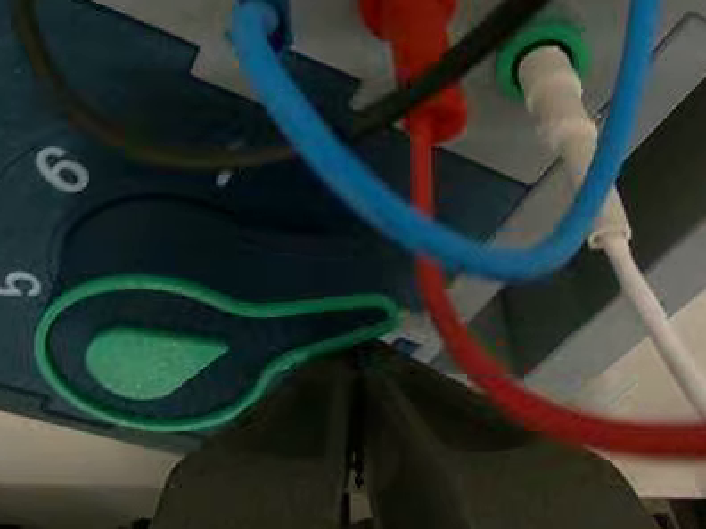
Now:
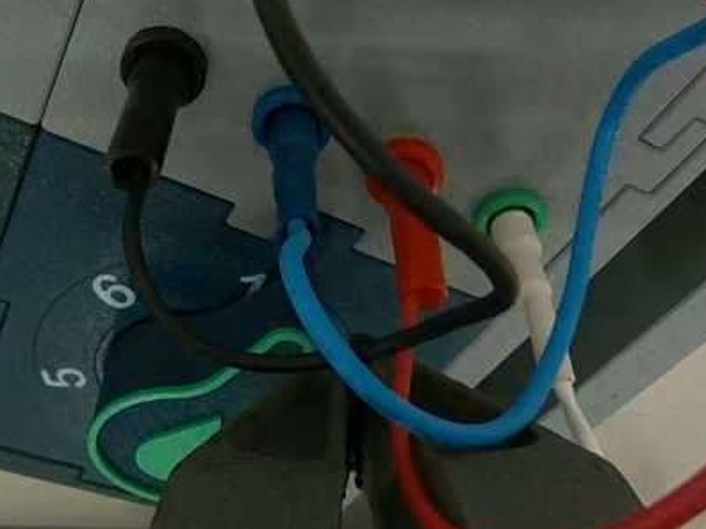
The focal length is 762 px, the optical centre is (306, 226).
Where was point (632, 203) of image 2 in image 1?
[694, 39]
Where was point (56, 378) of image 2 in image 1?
[6, 285]
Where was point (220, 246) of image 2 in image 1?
[188, 108]
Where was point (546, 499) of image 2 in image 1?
on the gripper
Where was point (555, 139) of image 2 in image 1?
out of view
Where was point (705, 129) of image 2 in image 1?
out of view
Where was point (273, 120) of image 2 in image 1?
out of view
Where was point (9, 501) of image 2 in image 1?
[0, 456]
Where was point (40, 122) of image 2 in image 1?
out of view
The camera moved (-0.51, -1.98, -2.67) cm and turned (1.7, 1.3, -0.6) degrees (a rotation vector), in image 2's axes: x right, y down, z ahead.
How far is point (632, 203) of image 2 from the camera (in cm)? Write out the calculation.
In image 1: (694, 39)
Lens distortion: small
Corrected for the turn = (694, 39) rotated by (-1.7, -1.3, 0.6) degrees = (672, 69)
Shift in y = 69 - 203 = -134 px
Pixels from centre = 69 - 226 = -157 px
Depth = (focal length · move down - pixels from centre · move ahead) / shift = (762 · (-1.98) - (-157) · (-2.67)) / (-134) = (-1508.76 - 419.19) / (-134) = -1927.95 / (-134) = 14.4 cm
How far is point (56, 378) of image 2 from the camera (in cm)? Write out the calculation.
In image 1: (6, 285)
Lens distortion: small
Corrected for the turn = (6, 285) rotated by (-1.7, -1.3, 0.6) degrees = (-16, 305)
Shift in y = 305 - 378 = -73 px
Pixels from centre = 305 - 226 = 79 px
Depth = (focal length · move down - pixels from centre · move ahead) / shift = (762 · (-1.98) - 79 · (-2.67)) / (-73) = (-1508.76 - (-210.93)) / (-73) = -1297.83 / (-73) = 17.8 cm
